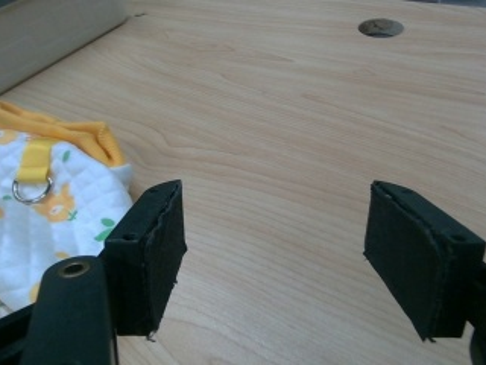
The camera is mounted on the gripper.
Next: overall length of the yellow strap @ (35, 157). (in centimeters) 3 centimeters
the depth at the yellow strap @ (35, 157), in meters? 0.21 meters
